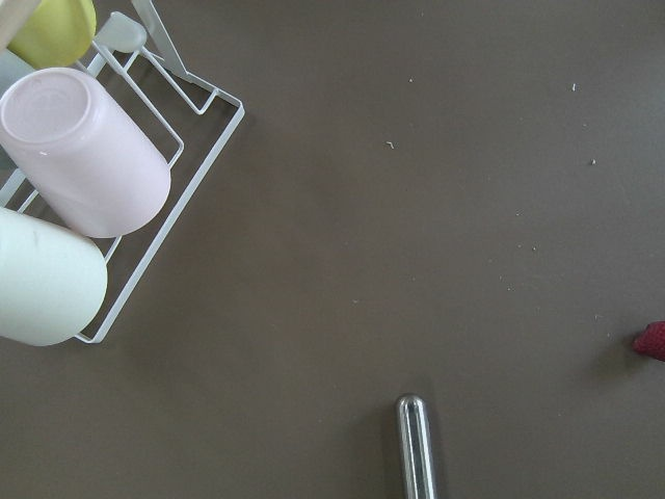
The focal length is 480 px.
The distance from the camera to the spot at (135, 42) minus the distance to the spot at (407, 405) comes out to -11cm.
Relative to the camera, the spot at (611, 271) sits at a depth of 40cm.
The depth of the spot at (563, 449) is 38cm.
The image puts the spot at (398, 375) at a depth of 38cm.
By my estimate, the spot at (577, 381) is 39cm from the camera.
